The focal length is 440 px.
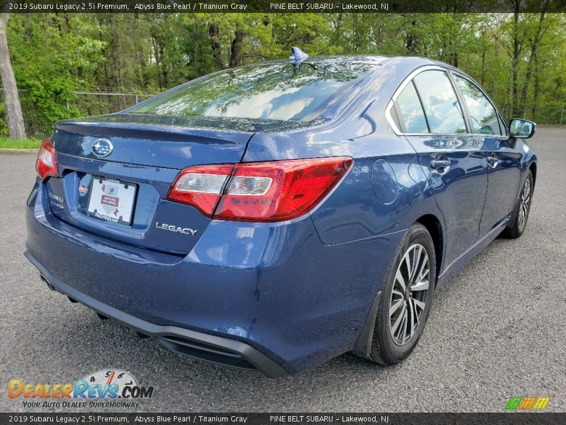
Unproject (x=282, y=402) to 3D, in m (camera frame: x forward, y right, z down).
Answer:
(2.02, 0.00, 0.87)

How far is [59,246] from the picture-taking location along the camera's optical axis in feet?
6.59

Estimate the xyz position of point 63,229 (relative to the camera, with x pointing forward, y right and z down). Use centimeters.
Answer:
(203, -100, 8)

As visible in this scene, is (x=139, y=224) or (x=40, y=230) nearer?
(x=139, y=224)

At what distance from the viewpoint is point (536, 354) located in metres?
2.43

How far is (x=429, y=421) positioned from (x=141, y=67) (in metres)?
35.4

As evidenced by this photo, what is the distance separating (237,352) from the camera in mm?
1584

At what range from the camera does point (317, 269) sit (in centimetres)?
167

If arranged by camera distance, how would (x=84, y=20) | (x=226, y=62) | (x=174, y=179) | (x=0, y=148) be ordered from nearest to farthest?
1. (x=174, y=179)
2. (x=0, y=148)
3. (x=84, y=20)
4. (x=226, y=62)

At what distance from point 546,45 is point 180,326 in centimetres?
3810

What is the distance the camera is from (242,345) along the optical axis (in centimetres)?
159

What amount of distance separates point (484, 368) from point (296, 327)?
1.21 metres

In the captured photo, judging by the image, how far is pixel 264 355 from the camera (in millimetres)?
1628

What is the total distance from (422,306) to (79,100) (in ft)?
54.3

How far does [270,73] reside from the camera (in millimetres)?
2666

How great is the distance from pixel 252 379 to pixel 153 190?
3.57 feet

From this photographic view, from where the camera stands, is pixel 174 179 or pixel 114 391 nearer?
pixel 174 179

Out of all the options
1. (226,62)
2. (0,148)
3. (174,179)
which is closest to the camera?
(174,179)

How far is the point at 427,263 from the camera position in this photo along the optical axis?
2418mm

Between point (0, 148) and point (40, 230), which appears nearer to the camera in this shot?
point (40, 230)

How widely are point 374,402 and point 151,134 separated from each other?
153cm

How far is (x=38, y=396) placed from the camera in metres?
2.04

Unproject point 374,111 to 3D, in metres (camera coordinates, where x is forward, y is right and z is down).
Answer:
(2.13, 0.44, -0.49)
